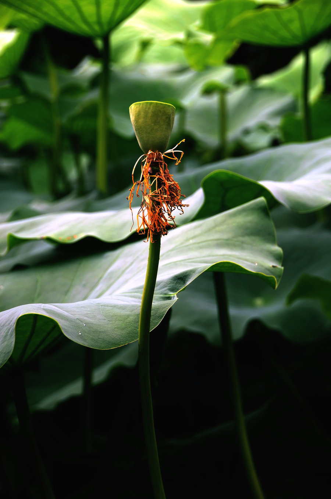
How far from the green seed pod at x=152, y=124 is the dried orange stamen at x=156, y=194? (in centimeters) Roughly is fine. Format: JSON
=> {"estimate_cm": 6}
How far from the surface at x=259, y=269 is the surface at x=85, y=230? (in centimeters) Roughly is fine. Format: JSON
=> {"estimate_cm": 24}
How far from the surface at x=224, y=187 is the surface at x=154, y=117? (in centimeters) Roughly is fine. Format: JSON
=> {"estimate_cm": 24}
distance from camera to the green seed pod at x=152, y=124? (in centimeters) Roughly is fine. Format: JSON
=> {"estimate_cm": 52}
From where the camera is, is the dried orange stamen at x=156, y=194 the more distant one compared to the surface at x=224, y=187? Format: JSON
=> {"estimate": false}
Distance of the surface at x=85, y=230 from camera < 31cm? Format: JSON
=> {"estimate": false}
